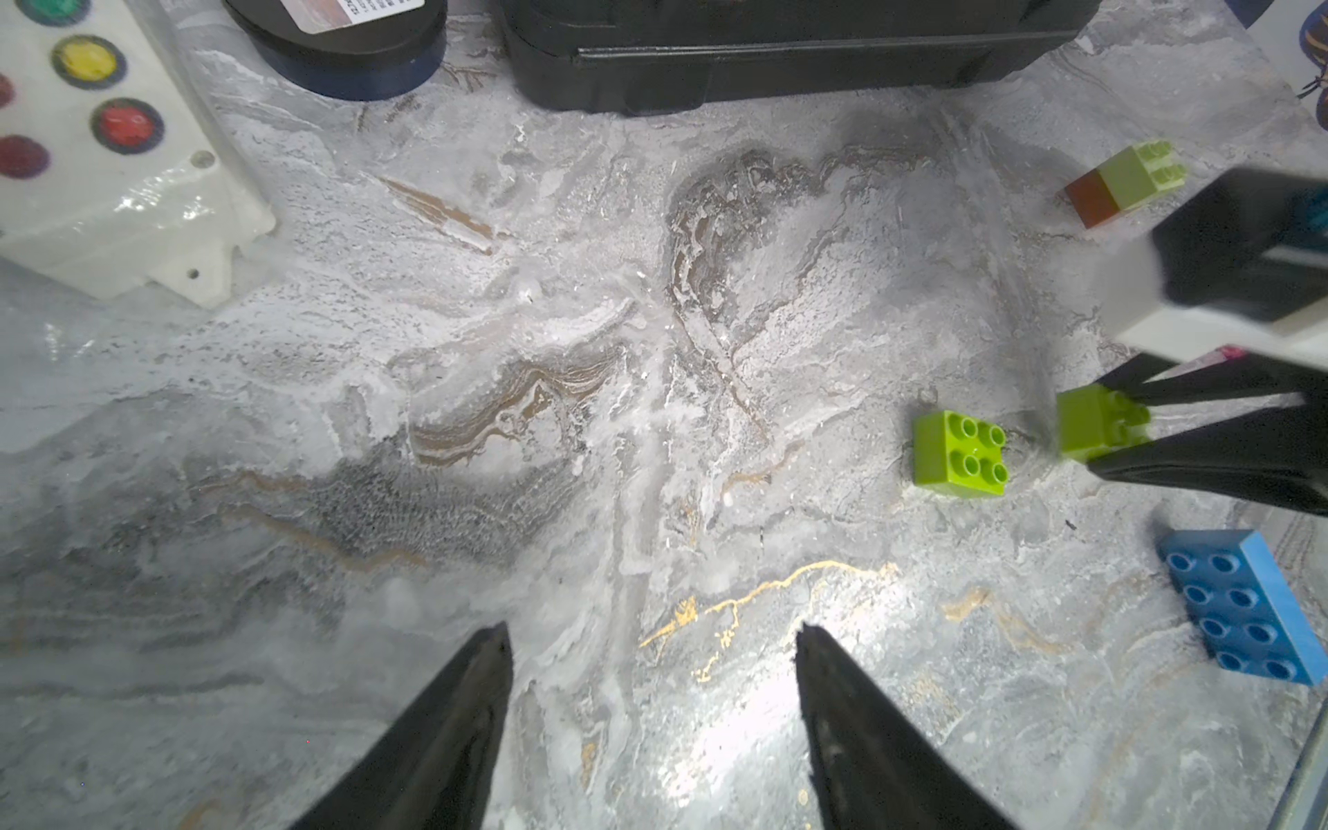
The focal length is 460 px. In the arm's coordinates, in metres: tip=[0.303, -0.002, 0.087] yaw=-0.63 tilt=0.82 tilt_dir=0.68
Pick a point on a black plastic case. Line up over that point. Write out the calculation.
Black plastic case: pixel (602, 56)
Going straight down, the gripper lands at: (597, 611)
Gap right in the image ~ -0.011 m
Gap up in the image ~ 0.192 m
Image right, in the arm's axes = (cos(yaw), sin(yaw)) = (cos(-0.63), sin(-0.63)) = (0.808, -0.589)
Image up, in the arm's axes = (-sin(yaw), cos(yaw)) = (0.589, 0.808)
Move = gap right * image right + gap up * image up = -0.011 * (0.808, -0.589) + 0.192 * (0.589, 0.808) = (0.104, 0.162) m
Goal = tip + move = (0.303, -0.002) + (0.104, 0.162) = (0.407, 0.160) m
Length of the move = sqrt(0.104**2 + 0.162**2) = 0.193 m
Lined up before the move (within 0.02 m)? 0.193 >= 0.02, so no
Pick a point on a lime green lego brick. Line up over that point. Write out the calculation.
Lime green lego brick: pixel (956, 442)
Going straight down, the gripper lands at: (597, 611)
Gap right in the image ~ 0.156 m
Gap up in the image ~ 0.063 m
Image right, in the arm's axes = (cos(yaw), sin(yaw)) = (cos(-0.63), sin(-0.63)) = (0.808, -0.589)
Image up, in the arm's axes = (-sin(yaw), cos(yaw)) = (0.589, 0.808)
Move = gap right * image right + gap up * image up = 0.156 * (0.808, -0.589) + 0.063 * (0.589, 0.808) = (0.163, -0.041) m
Goal = tip + move = (0.303, -0.002) + (0.163, -0.041) = (0.466, -0.043) m
Length of the move = sqrt(0.163**2 + (-0.041)**2) = 0.168 m
Lined up before the move (within 0.02 m)? 0.168 >= 0.02, so no
